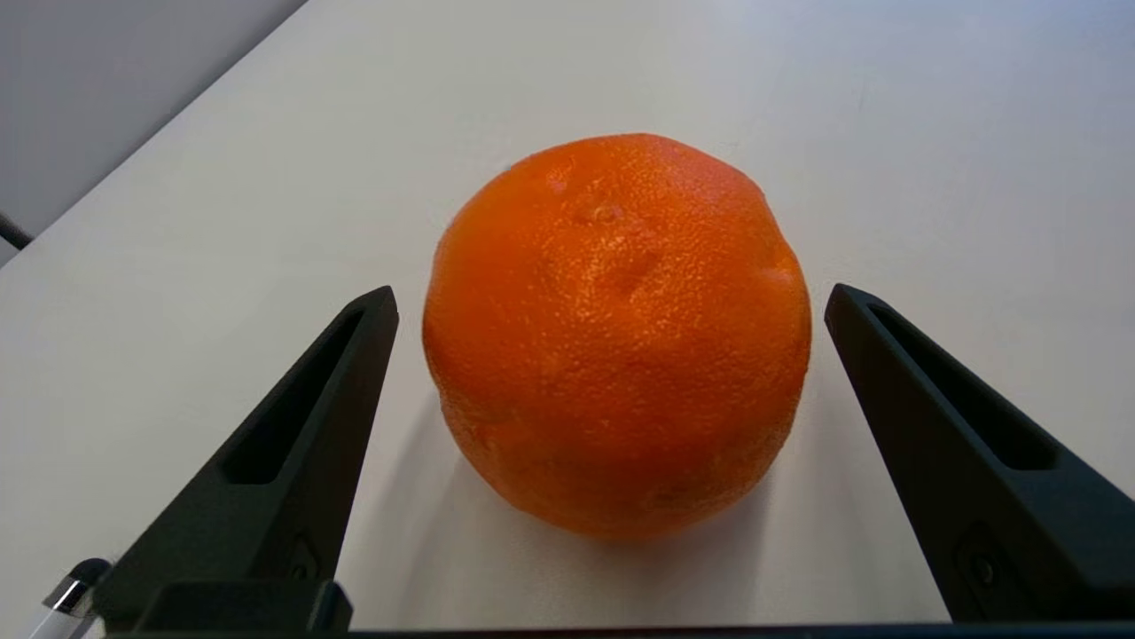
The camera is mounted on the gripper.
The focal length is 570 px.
width of the orange? Tell me briefly. Answer: 0.062 m wide.
From where this photo was taken, how far away is the orange? Answer in a sentence. Answer: Its depth is about 0.081 m.
Measure how far the white pen located at (x=73, y=602) and the orange located at (x=616, y=322) are from each other. Tell me briefly. Answer: About 0.141 m apart.
Looking at this photo, what's the depth of the white pen? Tell me briefly. Answer: Depth: 0.127 m.
